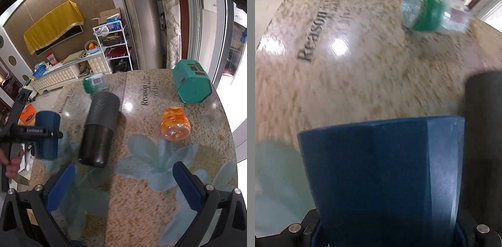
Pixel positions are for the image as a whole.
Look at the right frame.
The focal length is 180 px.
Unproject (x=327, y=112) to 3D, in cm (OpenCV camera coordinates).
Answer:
(-5.1, -1.2, 17.2)

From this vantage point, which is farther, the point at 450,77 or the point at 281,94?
the point at 450,77

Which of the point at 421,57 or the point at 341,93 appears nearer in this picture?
the point at 341,93

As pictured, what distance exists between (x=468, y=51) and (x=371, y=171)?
26.7 cm

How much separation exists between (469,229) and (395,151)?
0.058 m

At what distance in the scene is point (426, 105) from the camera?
7.77 inches

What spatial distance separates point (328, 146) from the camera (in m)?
0.055

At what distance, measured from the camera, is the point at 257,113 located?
157 millimetres

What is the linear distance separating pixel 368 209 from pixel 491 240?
5.6 centimetres

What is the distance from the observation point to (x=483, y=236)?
0.184ft

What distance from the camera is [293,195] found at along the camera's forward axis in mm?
147

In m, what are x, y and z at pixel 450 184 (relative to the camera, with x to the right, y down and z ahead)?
(0.026, 0.021, 0.057)

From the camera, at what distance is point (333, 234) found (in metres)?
0.063

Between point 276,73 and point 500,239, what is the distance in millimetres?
232

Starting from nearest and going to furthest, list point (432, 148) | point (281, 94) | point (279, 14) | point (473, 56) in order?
point (432, 148) < point (281, 94) < point (279, 14) < point (473, 56)

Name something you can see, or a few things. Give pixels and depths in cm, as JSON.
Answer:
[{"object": "dark blue faceted cup", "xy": [383, 207], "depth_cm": 5.2}]

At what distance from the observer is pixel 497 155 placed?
137mm

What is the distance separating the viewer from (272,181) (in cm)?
14.5
